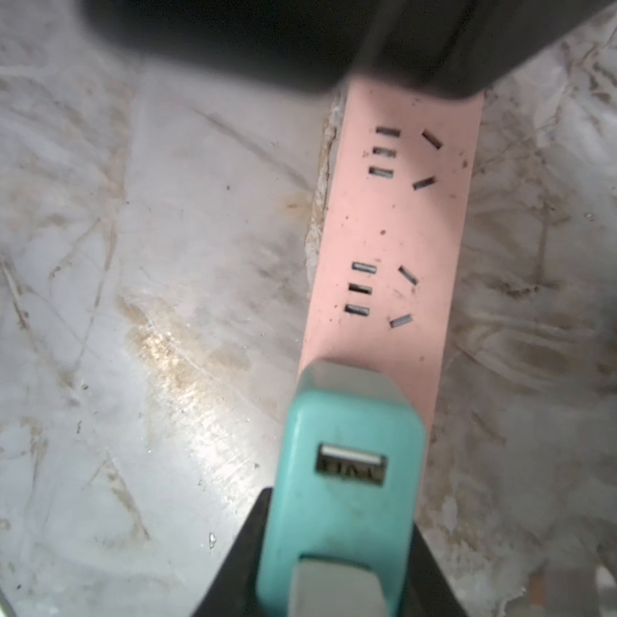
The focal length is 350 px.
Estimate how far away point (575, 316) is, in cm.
14.8
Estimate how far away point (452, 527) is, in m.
0.144
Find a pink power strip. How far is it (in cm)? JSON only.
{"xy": [399, 194], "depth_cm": 10.7}
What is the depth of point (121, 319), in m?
0.142
